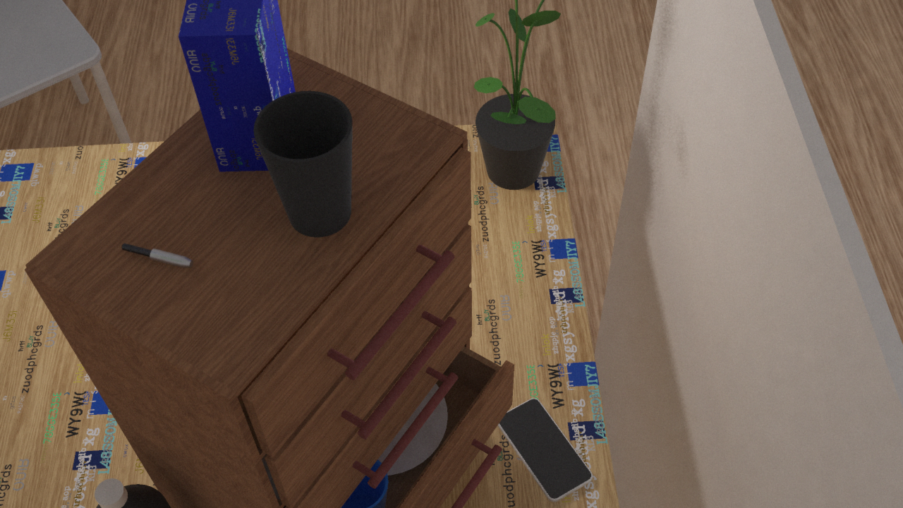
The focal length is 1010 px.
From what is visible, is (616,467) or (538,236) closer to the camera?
(538,236)

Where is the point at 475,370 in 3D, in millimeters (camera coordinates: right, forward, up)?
(30, 1285, -148)

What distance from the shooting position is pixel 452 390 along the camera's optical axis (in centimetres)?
133.1

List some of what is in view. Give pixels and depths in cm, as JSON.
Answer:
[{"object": "phone", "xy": [544, 450], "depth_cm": 140.4}, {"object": "plug", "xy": [160, 255], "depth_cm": 88.7}]

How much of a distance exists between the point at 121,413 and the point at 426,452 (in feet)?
1.243

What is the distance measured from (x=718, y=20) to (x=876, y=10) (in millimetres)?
2317

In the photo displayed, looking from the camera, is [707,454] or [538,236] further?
[538,236]

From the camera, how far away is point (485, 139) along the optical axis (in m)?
1.616

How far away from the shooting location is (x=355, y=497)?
1239mm

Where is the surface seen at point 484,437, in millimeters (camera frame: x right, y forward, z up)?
(41, 1267, -230)

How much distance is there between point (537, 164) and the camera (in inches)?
65.30

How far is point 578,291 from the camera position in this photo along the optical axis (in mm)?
1575

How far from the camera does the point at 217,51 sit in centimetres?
83.9

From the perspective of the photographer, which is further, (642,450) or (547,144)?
(642,450)

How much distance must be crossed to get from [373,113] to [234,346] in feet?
0.949

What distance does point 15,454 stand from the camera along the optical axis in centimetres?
142.6

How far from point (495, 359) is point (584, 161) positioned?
1.513m

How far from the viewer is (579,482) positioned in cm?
137.5
